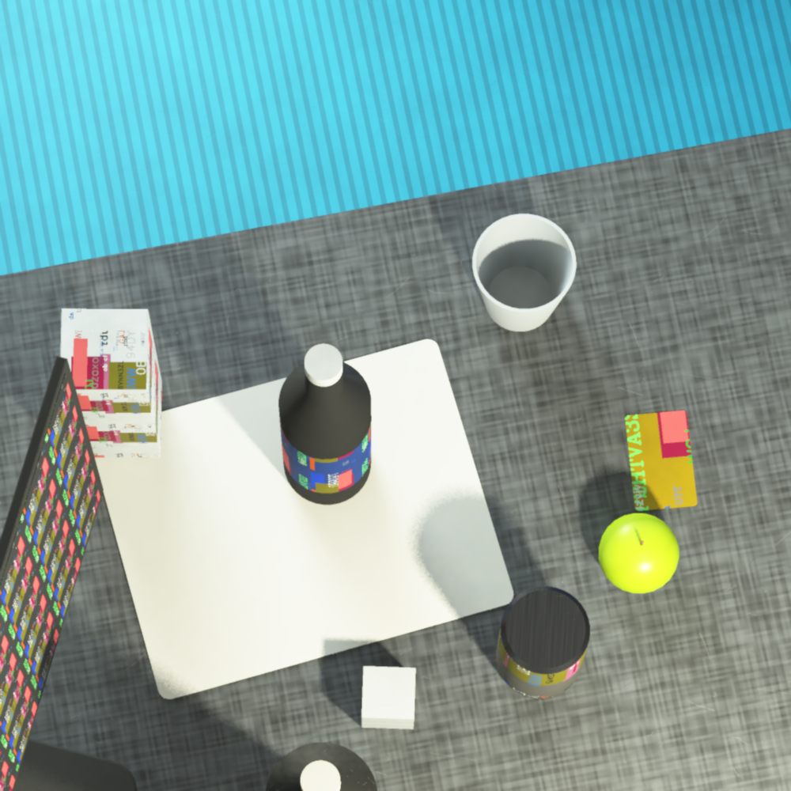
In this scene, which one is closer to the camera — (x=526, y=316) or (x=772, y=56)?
(x=526, y=316)

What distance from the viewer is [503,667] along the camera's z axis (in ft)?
9.827

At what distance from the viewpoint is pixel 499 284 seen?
3130 millimetres

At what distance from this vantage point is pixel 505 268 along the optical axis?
3132mm

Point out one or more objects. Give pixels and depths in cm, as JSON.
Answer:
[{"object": "bottle", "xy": [326, 428], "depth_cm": 287.8}, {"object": "card", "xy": [660, 460], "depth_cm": 309.0}]

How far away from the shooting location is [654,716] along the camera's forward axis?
3.028m

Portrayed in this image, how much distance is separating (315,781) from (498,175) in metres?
1.248

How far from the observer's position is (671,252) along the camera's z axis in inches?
123.77

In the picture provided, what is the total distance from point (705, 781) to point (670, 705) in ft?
0.234

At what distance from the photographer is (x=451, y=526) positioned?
307.1 cm

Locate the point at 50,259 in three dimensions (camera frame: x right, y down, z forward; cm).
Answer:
(-36.6, -14.4, 378.4)

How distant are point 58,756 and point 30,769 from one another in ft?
0.083

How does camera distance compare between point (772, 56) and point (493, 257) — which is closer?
point (493, 257)

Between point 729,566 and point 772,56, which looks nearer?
point 729,566

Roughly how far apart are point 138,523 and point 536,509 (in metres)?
0.343

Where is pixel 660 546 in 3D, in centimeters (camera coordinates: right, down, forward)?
(22.3, 12.7, 300.7)

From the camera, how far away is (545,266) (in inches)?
122.62

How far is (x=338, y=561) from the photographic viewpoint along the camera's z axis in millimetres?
3062
